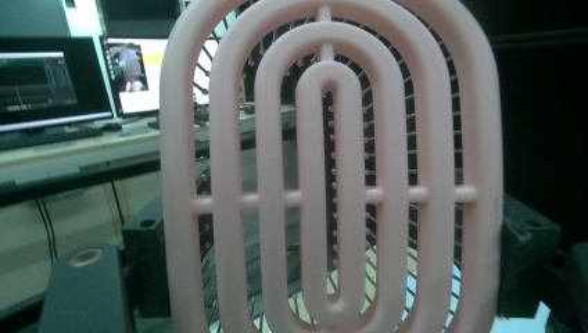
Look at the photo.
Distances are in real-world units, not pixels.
[INFO] point 115,50 / point 86,121 distance: 1.1 feet.
[INFO] point 86,121-point 38,257 closer to camera: Point 38,257.
[INFO] closer: point 154,15 or point 115,50: Point 115,50.
[INFO] far object point 49,257 vs point 58,47: Point 58,47.
[INFO] point 128,129 distance to camera: 4.3 feet.
